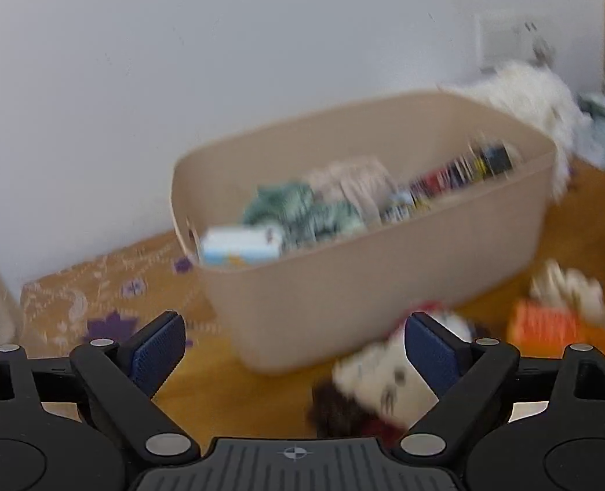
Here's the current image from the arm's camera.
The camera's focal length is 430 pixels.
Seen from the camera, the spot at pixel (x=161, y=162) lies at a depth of 48.2 cm.
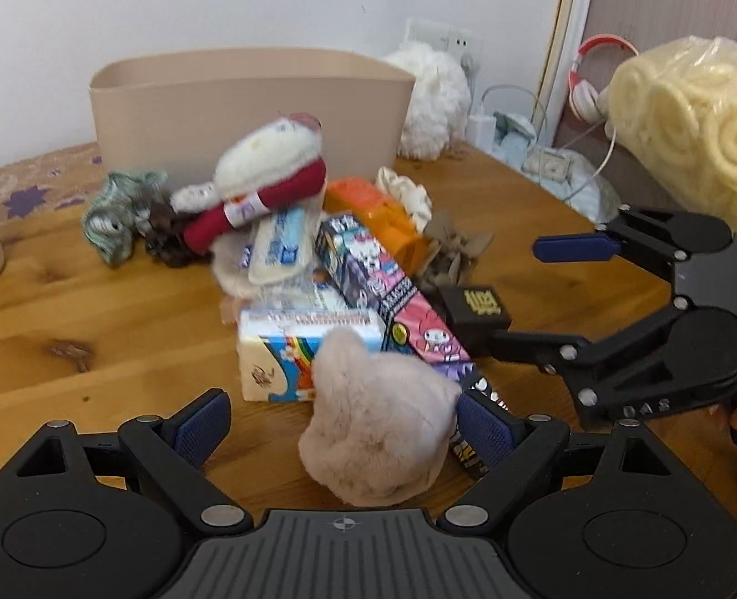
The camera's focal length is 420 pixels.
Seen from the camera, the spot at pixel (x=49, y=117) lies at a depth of 39.7 cm.
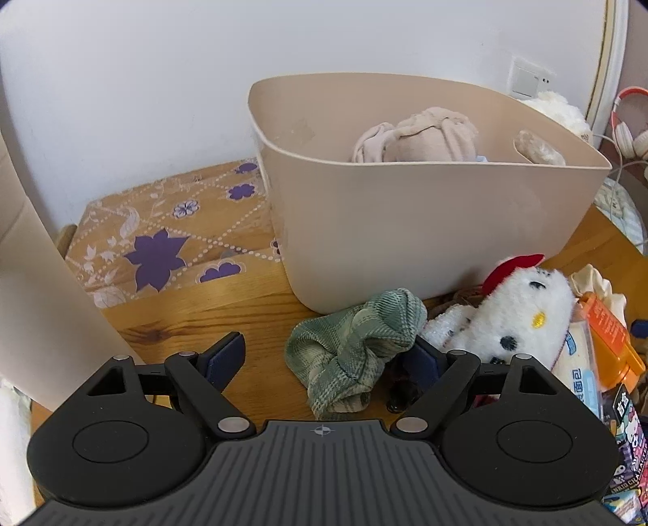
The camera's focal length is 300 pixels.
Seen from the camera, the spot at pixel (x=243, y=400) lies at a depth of 15.9 cm.
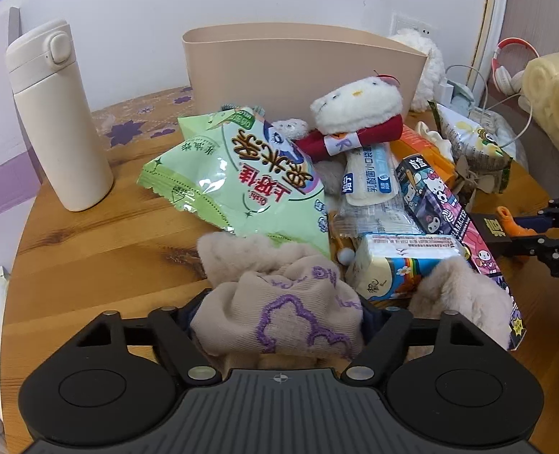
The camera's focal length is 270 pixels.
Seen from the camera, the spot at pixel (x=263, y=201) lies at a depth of 15.0 cm.
